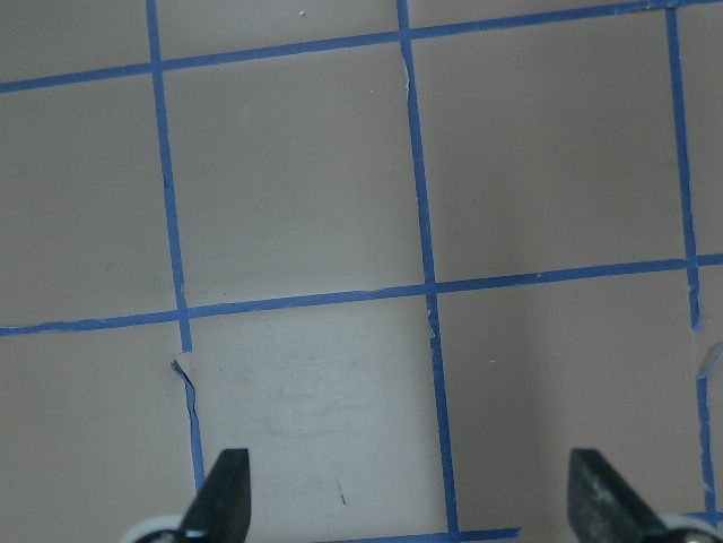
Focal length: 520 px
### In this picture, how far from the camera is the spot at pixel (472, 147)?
Roughly 48.8 cm from the viewpoint.

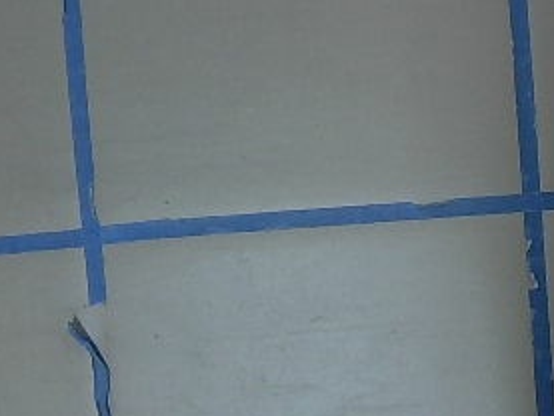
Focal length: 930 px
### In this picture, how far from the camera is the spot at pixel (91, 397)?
Roughly 53.5 cm from the viewpoint.

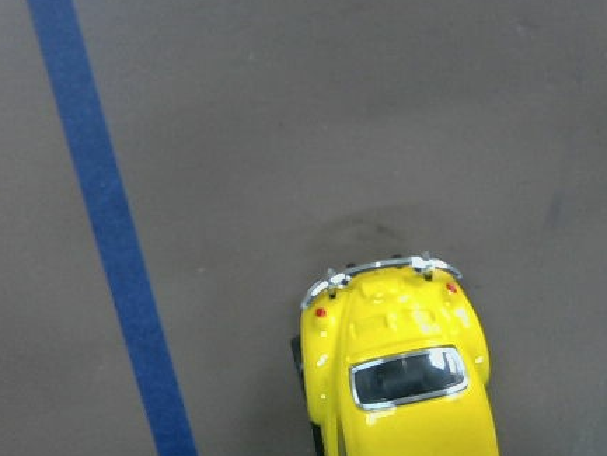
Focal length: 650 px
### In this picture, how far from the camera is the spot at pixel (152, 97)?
Roughly 16.4 cm from the viewpoint.

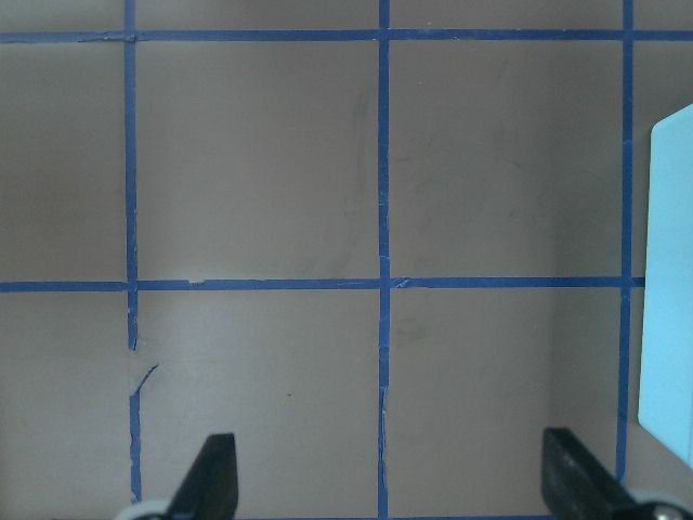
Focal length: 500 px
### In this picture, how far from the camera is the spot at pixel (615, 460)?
Roughly 50.1 cm from the viewpoint.

